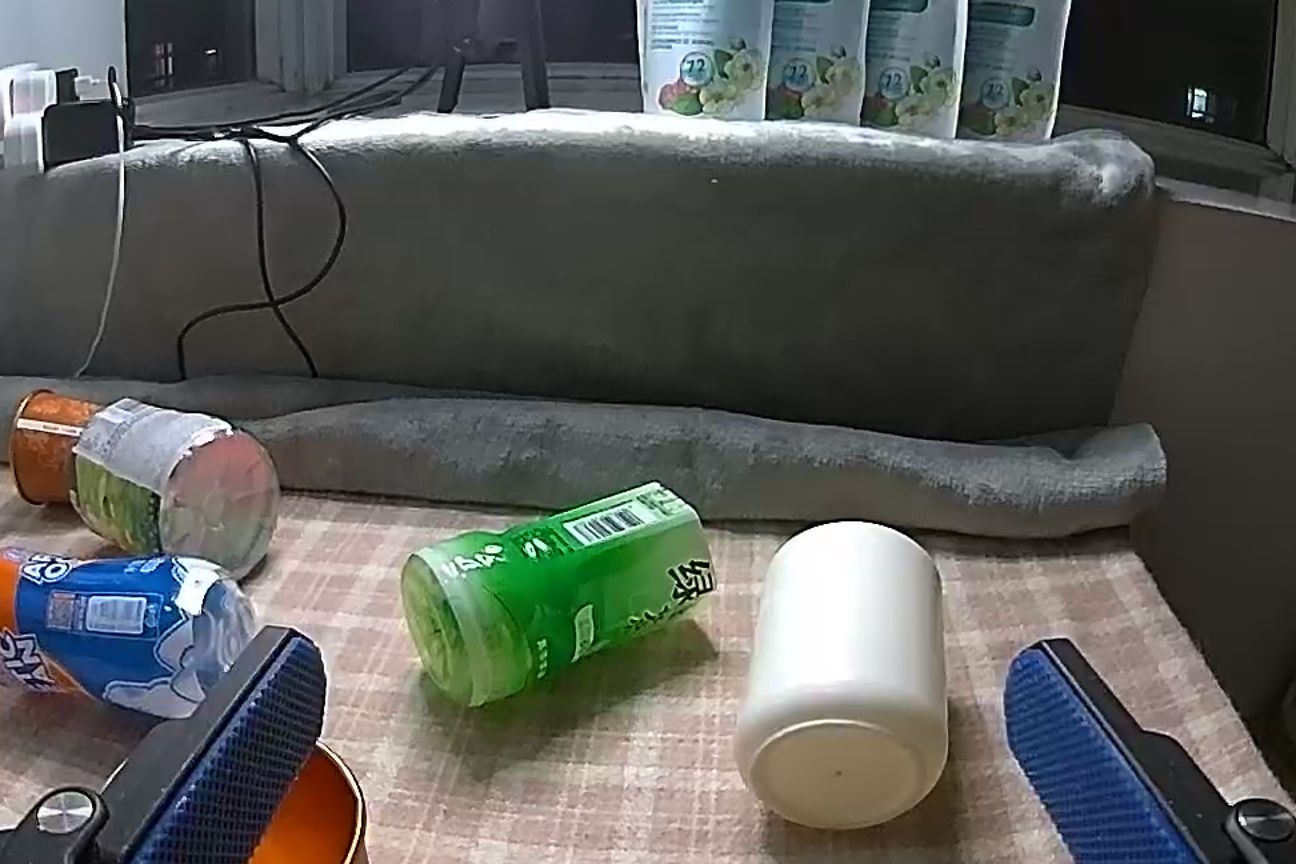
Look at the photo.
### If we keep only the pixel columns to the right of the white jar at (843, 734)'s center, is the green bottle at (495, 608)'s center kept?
no

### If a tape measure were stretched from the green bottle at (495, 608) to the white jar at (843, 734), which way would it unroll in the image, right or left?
right

